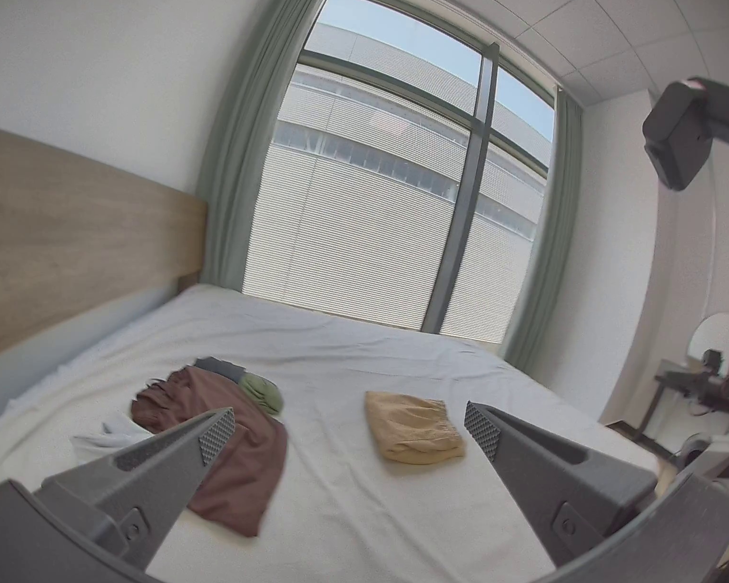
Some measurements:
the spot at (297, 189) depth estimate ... 4.7 feet
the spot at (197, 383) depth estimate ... 1.4 feet
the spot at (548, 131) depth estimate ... 5.9 feet
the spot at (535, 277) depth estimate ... 6.0 feet
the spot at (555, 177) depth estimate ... 5.6 feet
